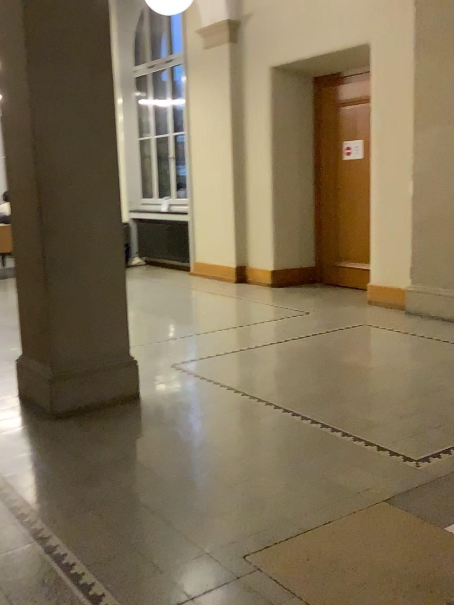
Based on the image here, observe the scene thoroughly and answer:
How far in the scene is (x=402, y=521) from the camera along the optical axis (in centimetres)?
287

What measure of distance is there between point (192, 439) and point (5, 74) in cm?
246

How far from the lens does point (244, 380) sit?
15.8 ft

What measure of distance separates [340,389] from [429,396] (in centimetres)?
55

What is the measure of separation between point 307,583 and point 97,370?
2235 mm

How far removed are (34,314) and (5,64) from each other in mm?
1533

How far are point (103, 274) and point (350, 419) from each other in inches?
67.4

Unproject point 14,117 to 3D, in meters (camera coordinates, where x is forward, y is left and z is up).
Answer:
(4.10, 1.27, 1.11)

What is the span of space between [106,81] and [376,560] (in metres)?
3.01

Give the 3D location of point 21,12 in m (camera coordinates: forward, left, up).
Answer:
(3.92, 1.18, 1.67)

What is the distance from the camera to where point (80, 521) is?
292 cm

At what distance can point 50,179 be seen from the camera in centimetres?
402

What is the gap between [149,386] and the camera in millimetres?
4774

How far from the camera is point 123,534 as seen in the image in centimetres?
281

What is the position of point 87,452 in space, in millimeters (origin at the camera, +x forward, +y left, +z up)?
(3642, 730, -782)

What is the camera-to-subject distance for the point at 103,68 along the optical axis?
4.07 metres

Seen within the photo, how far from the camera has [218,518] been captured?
2.93 m

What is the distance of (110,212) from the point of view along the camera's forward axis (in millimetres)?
4277
